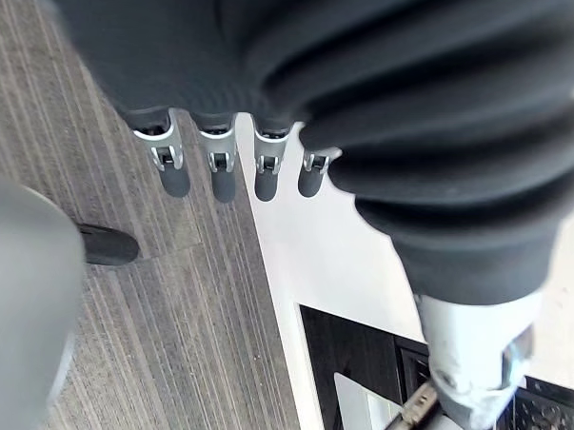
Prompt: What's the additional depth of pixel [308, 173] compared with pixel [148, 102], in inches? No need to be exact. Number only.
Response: 4

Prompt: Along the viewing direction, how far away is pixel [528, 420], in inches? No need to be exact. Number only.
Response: 5

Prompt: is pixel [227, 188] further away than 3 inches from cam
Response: Yep

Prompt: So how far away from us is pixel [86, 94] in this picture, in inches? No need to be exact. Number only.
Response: 19

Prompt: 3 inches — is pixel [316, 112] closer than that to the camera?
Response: Yep

